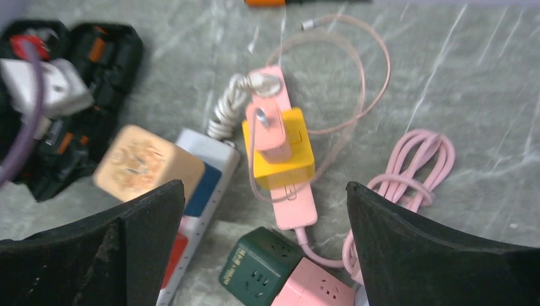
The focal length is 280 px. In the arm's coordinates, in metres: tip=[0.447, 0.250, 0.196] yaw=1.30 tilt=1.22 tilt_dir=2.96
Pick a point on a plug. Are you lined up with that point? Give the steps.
Plug: at (265, 256)
Where the gripper would land, going straight down: (303, 216)
Gap right in the picture: about -0.033 m
Gap up in the picture: about -0.038 m
Picture right, in the arm's axes = (cos(yaw), sin(yaw)) = (cos(1.30), sin(1.30)) = (0.267, 0.964)
Picture up, in the arm's axes = (-sin(yaw), cos(yaw)) = (-0.964, 0.267)
Move = gap right * picture right + gap up * picture up = -0.033 * (0.267, 0.964) + (-0.038) * (-0.964, 0.267) = (0.028, -0.042) m
Target = tip + move = (0.447, 0.250) + (0.028, -0.042) = (0.475, 0.208) m
Distance to move = sqrt(0.028^2 + (-0.042)^2) = 0.050 m
Lined up (within 0.02 m)? 0.050 >= 0.02, so no
